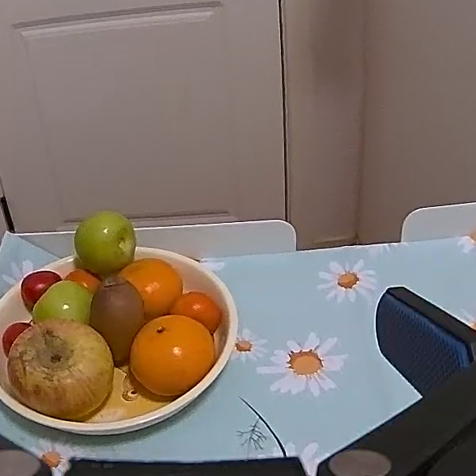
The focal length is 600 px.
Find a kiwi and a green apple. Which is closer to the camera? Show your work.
Kiwi: pixel (117, 312), depth ≈ 41.8 cm
Green apple: pixel (103, 236), depth ≈ 48.8 cm
Comparison: 41.8 < 48.8
Answer: kiwi
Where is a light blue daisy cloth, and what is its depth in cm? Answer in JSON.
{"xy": [307, 380], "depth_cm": 42.4}
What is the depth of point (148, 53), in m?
1.394
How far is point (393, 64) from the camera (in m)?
1.137
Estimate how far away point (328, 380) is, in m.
0.420
